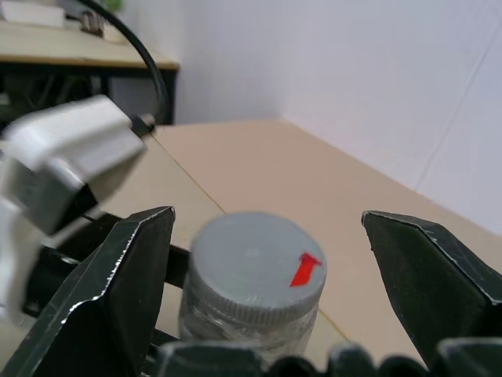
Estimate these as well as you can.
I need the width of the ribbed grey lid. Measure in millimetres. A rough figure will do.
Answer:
47
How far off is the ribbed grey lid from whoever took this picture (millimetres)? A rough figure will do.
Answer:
105
